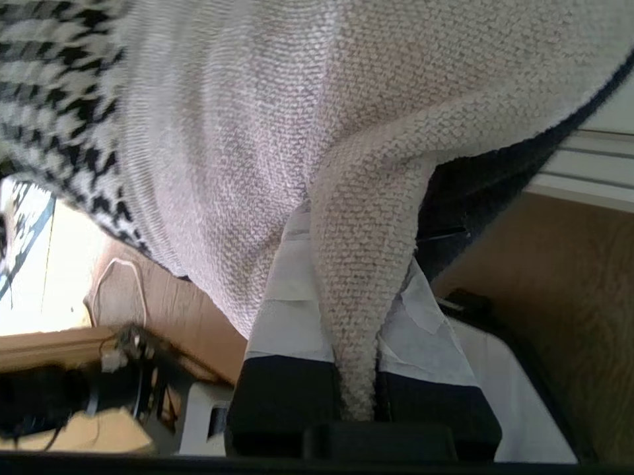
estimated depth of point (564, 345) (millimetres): 685
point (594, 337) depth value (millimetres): 658
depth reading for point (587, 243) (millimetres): 669
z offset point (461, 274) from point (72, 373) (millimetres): 207
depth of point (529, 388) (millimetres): 509
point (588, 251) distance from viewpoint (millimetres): 668
